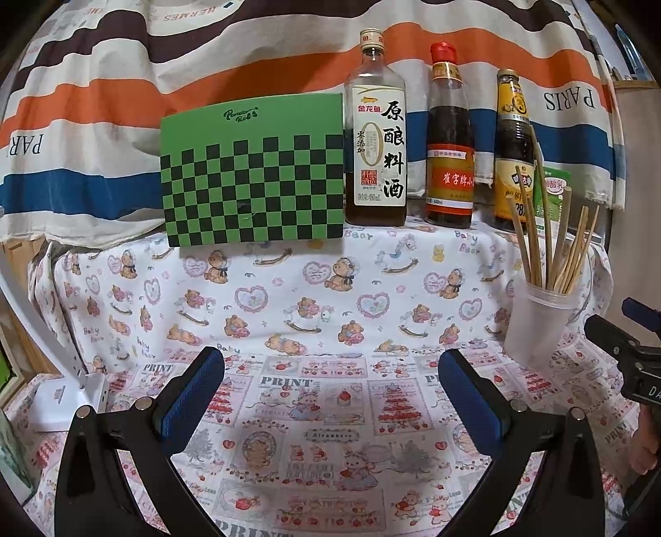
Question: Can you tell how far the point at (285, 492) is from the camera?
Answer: 129 millimeters

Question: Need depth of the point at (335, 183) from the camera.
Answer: 207 millimeters

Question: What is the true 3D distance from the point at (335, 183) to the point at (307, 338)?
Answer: 175 millimeters

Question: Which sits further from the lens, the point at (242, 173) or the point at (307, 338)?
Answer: the point at (307, 338)

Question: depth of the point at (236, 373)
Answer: 256 millimeters

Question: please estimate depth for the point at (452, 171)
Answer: 255 millimeters

